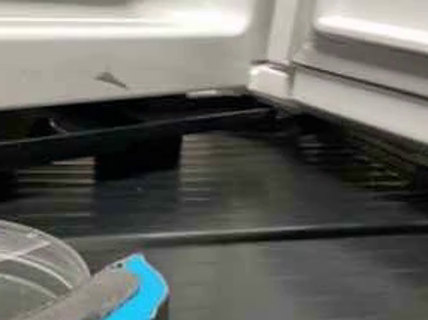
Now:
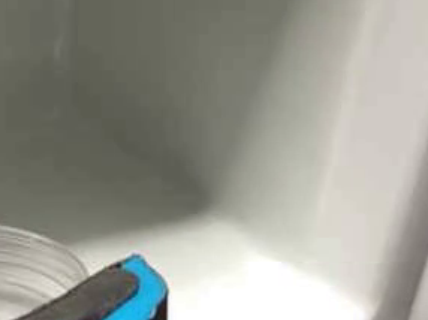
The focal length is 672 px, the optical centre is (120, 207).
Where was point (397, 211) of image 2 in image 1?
out of view
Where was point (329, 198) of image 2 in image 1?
out of view
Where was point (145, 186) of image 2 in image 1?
out of view
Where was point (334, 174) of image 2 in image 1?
out of view
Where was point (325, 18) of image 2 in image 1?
out of view
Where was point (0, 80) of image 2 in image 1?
out of view
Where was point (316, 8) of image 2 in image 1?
out of view
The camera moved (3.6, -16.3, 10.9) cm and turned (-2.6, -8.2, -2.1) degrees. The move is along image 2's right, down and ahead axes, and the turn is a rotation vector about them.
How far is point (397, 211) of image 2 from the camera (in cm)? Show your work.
Match in image 1: out of view, so can't triangulate
Estimated depth ≈ 23.9 cm
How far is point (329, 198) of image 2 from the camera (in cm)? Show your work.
Match in image 1: out of view, so can't triangulate
Estimated depth ≈ 26.4 cm
